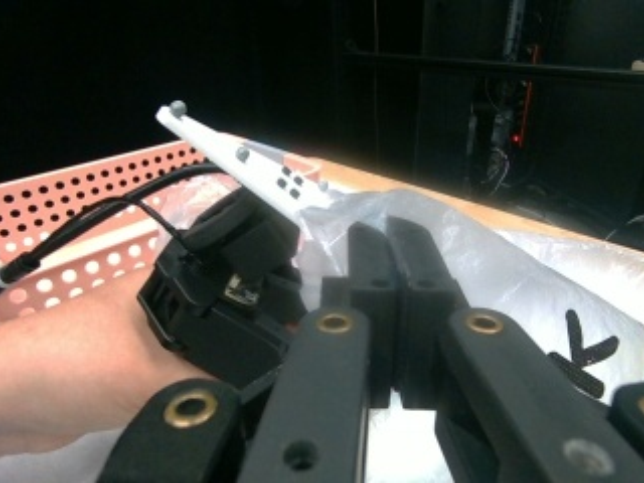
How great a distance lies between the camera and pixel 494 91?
1.886 metres

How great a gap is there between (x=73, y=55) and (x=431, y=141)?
1104mm

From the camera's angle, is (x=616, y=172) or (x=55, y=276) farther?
(x=616, y=172)

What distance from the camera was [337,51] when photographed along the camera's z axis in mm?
1421

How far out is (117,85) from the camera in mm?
1178

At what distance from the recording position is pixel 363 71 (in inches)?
57.80

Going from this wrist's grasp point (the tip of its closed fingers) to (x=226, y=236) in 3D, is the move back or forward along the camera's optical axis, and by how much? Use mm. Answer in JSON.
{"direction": "forward", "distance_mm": 74}

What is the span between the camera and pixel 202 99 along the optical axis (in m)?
1.383

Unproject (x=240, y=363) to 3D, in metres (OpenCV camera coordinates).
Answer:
(-0.033, 0.050, 0.183)

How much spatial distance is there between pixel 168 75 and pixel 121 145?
0.243 metres

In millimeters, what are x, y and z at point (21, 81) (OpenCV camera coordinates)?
(-675, -361, 1024)

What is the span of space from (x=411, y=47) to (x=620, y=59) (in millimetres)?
876

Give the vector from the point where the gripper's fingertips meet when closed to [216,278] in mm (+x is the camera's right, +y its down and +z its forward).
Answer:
(-62, 10, 83)

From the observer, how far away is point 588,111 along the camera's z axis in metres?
1.569

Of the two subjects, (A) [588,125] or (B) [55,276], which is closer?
(B) [55,276]

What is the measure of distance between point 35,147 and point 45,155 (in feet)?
0.089

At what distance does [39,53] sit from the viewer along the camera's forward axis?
1033 millimetres

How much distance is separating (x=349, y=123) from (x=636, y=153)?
100.4 cm

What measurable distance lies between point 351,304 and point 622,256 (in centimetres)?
40.5

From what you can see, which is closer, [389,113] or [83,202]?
[83,202]

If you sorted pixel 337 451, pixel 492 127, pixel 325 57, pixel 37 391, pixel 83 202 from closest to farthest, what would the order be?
pixel 337 451 → pixel 37 391 → pixel 83 202 → pixel 325 57 → pixel 492 127

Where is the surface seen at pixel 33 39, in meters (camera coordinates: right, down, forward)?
(-0.645, -0.454, 1.017)

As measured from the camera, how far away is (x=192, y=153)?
553mm

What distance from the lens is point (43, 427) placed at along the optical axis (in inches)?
7.92

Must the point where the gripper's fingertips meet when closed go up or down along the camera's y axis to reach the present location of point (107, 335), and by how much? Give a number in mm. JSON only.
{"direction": "down", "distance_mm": 34}

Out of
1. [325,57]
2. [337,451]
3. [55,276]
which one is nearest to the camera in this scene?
[337,451]

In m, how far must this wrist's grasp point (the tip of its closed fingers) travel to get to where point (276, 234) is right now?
0.085
